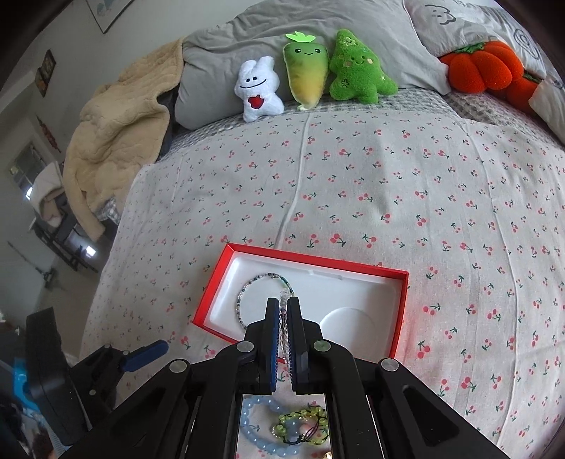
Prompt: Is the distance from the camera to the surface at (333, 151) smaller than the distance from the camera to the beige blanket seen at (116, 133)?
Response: yes

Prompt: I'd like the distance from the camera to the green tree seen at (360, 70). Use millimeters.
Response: Looks like 334 millimeters.

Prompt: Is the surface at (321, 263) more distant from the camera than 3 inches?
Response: yes

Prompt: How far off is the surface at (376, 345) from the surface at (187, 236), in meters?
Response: About 0.314 meters.

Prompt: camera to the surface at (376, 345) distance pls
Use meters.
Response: I'd say 0.148 meters.

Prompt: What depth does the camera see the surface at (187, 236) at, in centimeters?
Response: Roughly 33.6 centimeters.

